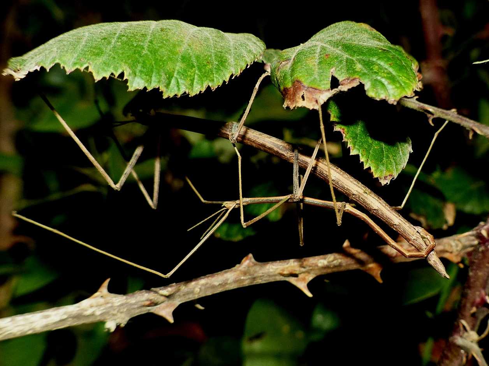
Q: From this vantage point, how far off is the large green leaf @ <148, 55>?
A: It's roughly 9.3 centimetres from the lens.
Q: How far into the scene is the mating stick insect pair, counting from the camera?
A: Roughly 12.4 centimetres.
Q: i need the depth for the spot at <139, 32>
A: About 9.6 centimetres from the camera.
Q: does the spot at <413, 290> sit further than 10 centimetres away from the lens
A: yes
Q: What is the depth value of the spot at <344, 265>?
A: Around 11.7 centimetres.
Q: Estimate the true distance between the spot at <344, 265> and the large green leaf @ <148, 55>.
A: Roughly 7.3 centimetres.
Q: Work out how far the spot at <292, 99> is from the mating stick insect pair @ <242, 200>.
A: It comes to 4.1 centimetres.
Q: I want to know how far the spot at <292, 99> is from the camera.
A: It's roughly 9.2 centimetres from the lens.
